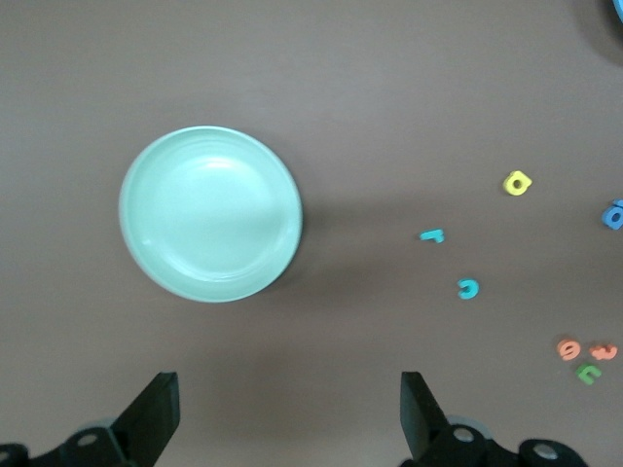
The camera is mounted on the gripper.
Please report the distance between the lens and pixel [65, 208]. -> around 17.3 in
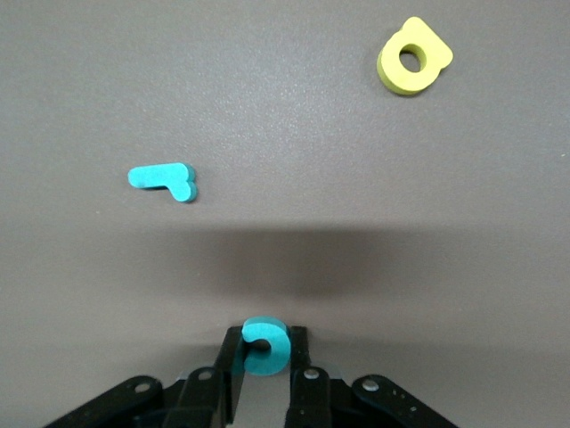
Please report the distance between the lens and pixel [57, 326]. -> around 6.1 in
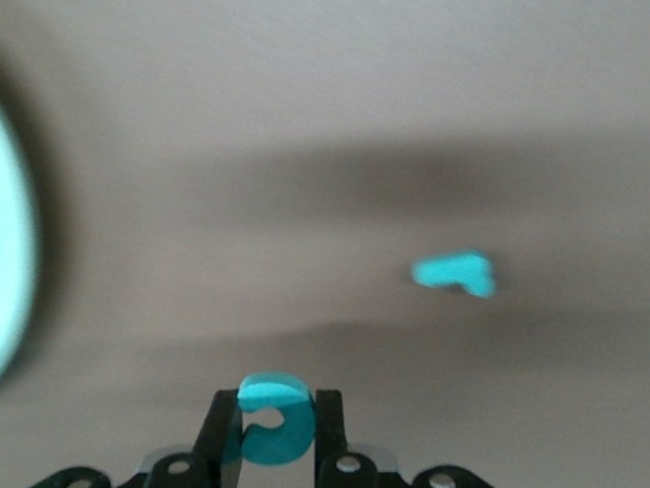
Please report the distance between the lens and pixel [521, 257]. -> around 8.1 in
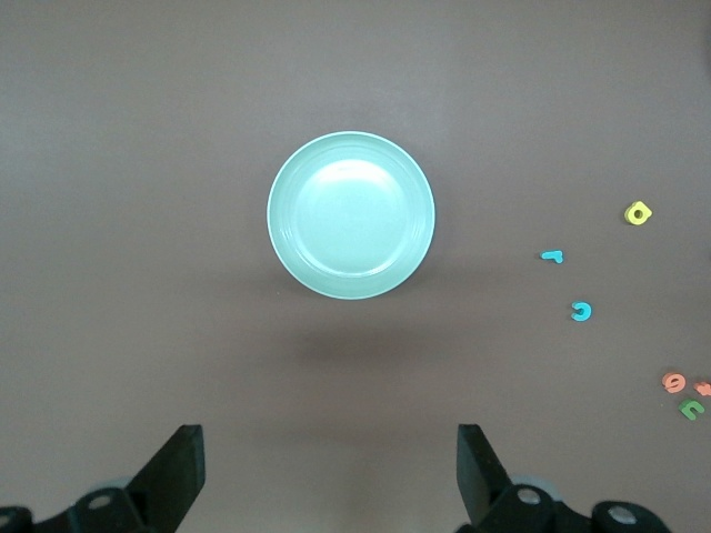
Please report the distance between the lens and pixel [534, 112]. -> around 19.8 in
